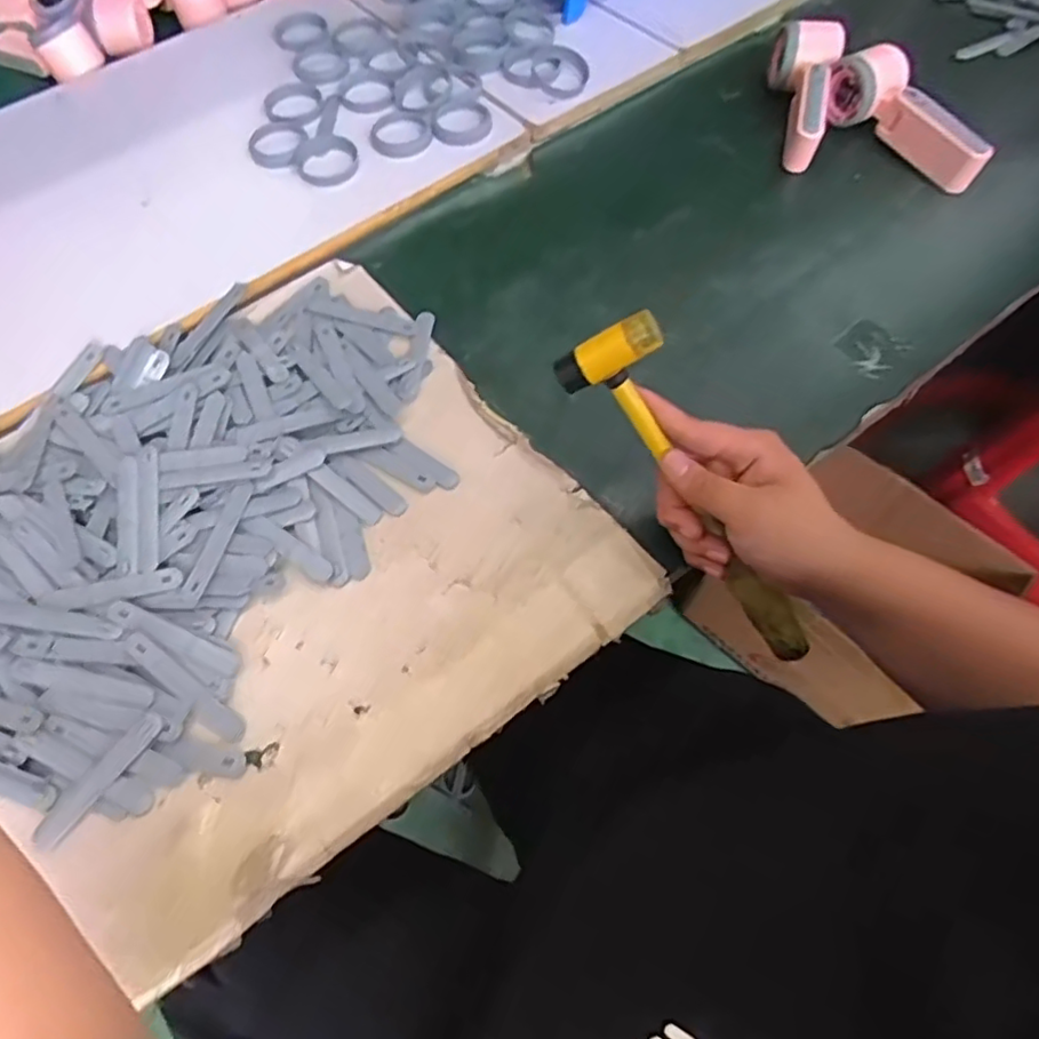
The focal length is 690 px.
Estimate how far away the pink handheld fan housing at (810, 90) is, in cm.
65.1
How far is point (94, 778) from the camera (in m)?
0.416
